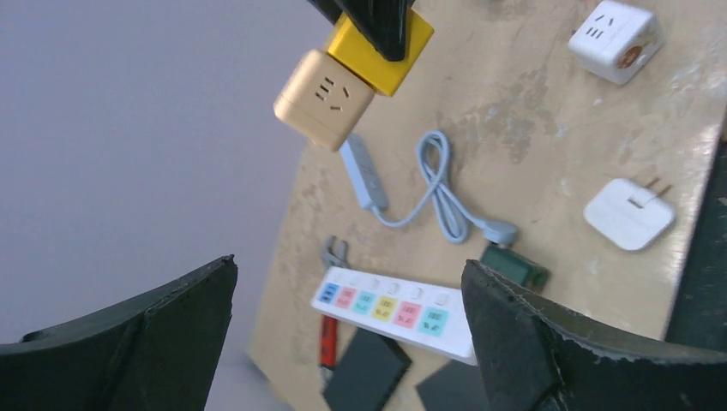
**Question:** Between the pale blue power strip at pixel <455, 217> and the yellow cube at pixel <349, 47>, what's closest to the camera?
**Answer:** The yellow cube

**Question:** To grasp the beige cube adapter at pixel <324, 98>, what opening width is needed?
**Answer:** 57 millimeters

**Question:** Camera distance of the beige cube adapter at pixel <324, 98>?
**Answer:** 267 millimeters

